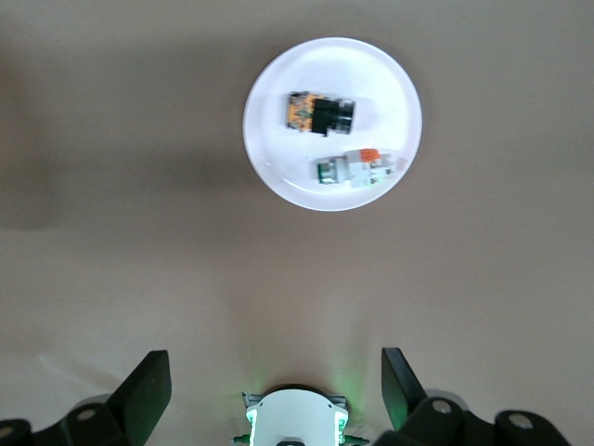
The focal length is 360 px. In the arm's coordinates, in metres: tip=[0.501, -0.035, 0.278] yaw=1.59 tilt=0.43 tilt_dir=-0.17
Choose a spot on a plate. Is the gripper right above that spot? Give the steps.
Plate: pixel (278, 158)
Where the gripper would land: (306, 149)
Gap right in the picture: about -0.031 m
Gap up in the picture: about -0.010 m
Picture right, in the arm's axes = (cos(yaw), sin(yaw)) = (cos(1.59), sin(1.59)) = (-0.019, 1.000)
Picture up, in the arm's axes = (-sin(yaw), cos(yaw)) = (-1.000, -0.019)
Move = gap right * picture right + gap up * picture up = -0.031 * (-0.019, 1.000) + (-0.010) * (-1.000, -0.019) = (0.011, -0.031) m
New position = tip + move = (0.501, -0.035) + (0.011, -0.031) = (0.512, -0.066) m
Distance to move = sqrt(0.011^2 + (-0.031)^2) = 0.033 m
Lined up (within 0.02 m)? 0.033 >= 0.02, so no
